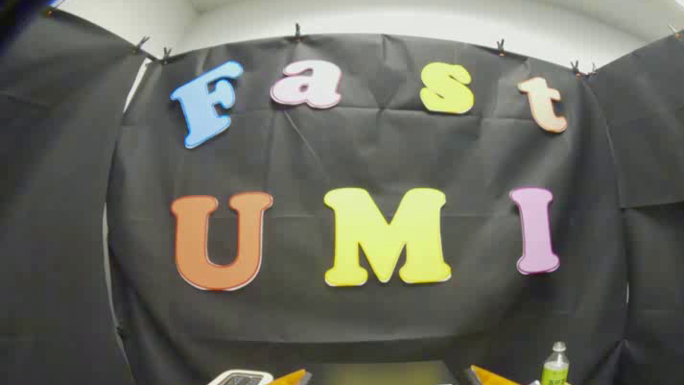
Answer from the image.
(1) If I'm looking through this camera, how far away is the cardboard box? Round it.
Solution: not in the image
(2) How far does the point at (582,369) lie from the point of view of this shot? Round it.
Solution: about 63 centimetres
(3) Work out how far the point at (594,133) is from the camera's viewpoint. Round it.
Solution: about 91 centimetres
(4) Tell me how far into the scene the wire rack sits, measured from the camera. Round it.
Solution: no wire rack in this image
